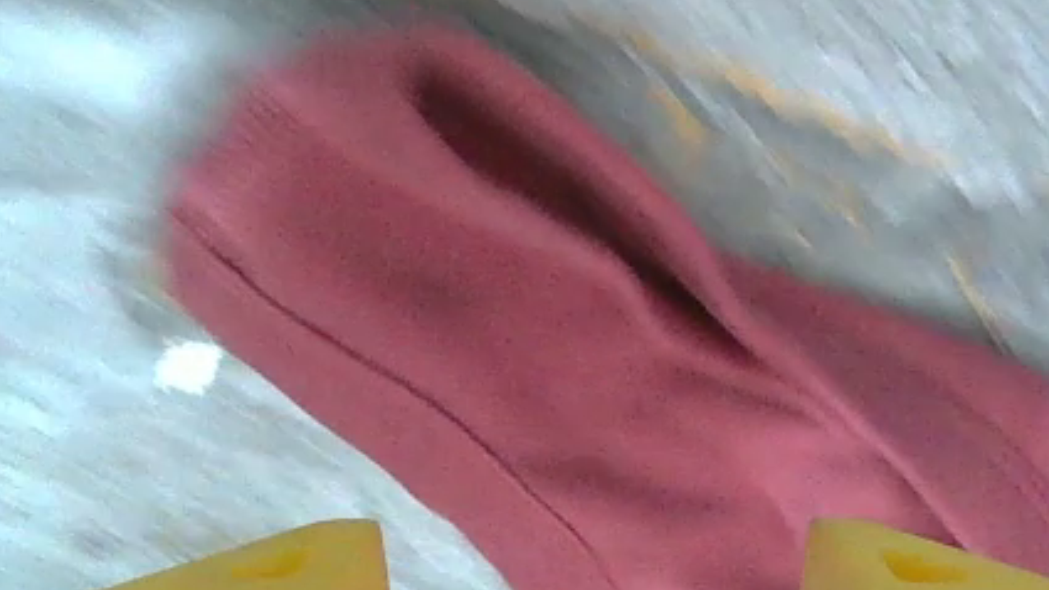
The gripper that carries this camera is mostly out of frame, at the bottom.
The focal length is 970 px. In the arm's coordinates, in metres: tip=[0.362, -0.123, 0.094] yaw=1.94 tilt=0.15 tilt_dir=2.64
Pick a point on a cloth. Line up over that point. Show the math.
Cloth: at (630, 406)
Spot straight below the gripper: (541, 263)
Offset right in the picture: about 0.016 m
Offset up in the picture: about -0.031 m
Picture right, in the arm's axes = (cos(yaw), sin(yaw)) = (cos(1.94), sin(1.94)) = (-0.361, 0.933)
Picture up, in the arm's axes = (-sin(yaw), cos(yaw)) = (-0.933, -0.361)
Move = offset right * picture right + offset up * picture up = 0.016 * (-0.361, 0.933) + (-0.031) * (-0.933, -0.361) = (0.023, 0.026) m
Goal = tip + move = (0.362, -0.123) + (0.023, 0.026) = (0.385, -0.097) m
Distance to move = sqrt(0.023^2 + 0.026^2) = 0.035 m
Already lined up (within 0.02 m)? 0.035 >= 0.02, so no
